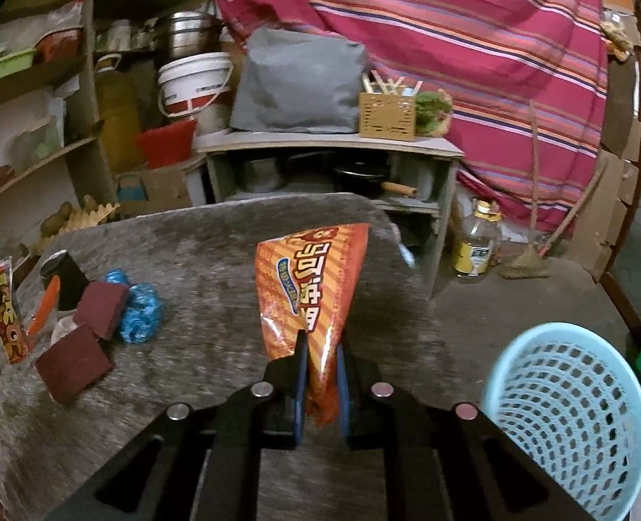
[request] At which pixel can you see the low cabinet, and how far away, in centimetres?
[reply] (332, 168), 81.5 centimetres
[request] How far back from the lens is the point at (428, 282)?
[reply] roughly 90.5 centimetres
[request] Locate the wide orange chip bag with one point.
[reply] (314, 279)
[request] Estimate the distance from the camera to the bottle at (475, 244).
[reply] roughly 94.5 centimetres
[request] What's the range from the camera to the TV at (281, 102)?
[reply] not in the image
